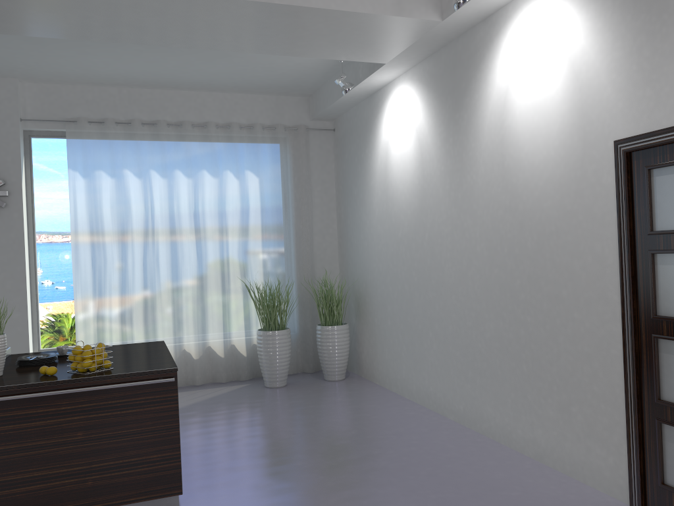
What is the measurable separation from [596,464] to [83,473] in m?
3.01

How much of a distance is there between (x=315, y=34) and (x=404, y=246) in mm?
2225

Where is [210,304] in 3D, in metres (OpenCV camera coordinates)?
(-1.51, 0.61, 6.97)

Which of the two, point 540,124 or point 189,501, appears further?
point 540,124

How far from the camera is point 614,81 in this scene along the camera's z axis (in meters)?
3.28

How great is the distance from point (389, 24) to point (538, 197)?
173cm

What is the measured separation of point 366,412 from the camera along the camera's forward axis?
5.43 meters

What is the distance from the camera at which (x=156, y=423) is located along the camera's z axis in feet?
11.3

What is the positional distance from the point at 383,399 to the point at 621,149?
3521 millimetres

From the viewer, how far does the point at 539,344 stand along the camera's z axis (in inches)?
156

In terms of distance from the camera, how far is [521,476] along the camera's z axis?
149 inches

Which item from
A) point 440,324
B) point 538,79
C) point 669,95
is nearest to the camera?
point 669,95

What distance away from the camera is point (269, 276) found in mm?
7200

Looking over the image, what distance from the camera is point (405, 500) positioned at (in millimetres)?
3499

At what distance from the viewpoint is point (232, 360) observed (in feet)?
23.2

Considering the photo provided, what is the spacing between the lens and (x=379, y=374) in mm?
6508

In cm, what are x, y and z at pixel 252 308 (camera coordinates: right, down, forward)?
(-103, 68, 714)

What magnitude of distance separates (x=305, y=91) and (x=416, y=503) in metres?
5.19

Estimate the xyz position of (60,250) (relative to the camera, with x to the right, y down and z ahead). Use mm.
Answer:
(-3119, -33, 6579)

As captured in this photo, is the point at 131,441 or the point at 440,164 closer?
the point at 131,441

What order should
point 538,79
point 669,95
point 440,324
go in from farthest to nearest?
point 440,324
point 538,79
point 669,95

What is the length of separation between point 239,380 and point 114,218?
2386 mm

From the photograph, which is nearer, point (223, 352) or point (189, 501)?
point (189, 501)
